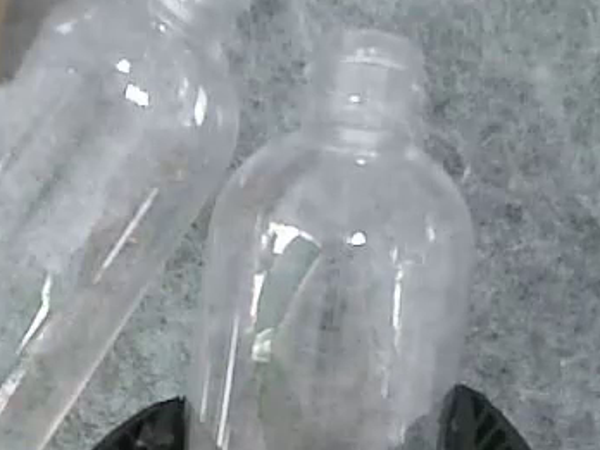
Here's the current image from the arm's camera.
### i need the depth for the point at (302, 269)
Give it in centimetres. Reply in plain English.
Somewhere near 12.0 cm.

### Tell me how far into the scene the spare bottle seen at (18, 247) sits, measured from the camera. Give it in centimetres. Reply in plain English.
The camera is 13.4 cm from the spare bottle seen at (18, 247).

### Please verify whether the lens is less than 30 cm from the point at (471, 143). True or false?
true

